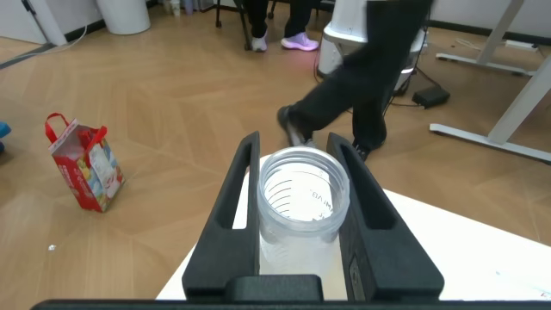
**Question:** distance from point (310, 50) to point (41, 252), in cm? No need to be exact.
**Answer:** 195 cm

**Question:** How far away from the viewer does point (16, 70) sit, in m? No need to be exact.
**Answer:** 1.82 m

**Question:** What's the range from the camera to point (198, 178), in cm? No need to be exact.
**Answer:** 119 cm

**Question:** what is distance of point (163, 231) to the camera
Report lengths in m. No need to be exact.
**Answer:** 1.01 m

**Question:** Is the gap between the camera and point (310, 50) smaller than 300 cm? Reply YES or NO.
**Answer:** YES

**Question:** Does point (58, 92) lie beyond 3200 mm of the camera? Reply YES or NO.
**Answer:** NO

